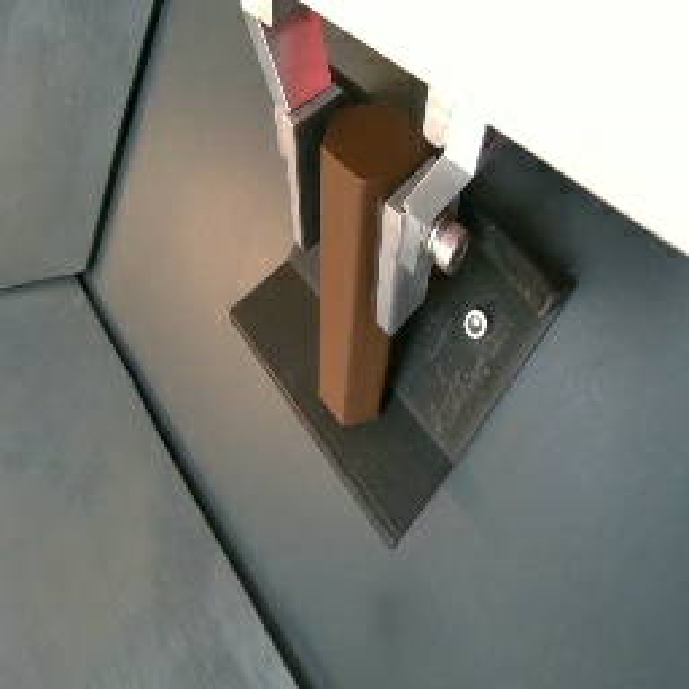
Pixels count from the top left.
Distance, the point at (666, 318) to the point at (138, 197) (centimeters)?
32.3 centimetres

How far back from the lens is the point at (666, 318) (centimeters)?
15.1 centimetres

Distance from the point at (95, 550) to the point at (251, 278) (centimeters)?
17.5 centimetres

Where along the depth axis is the point at (130, 625), counting from the camera (centimeters)?
26.4 centimetres

If I drew a straight line from the point at (130, 625) to the point at (114, 469), how long would it be (centimeters)?
8.1 centimetres

I want to know how far the point at (138, 197) is from the camera. (Unit: centimeters)
31.4 centimetres

Range to the point at (251, 278) (centimeters)?
25.9 centimetres

what depth is the point at (95, 550) at
(Unit: centimeters)
28.0 centimetres

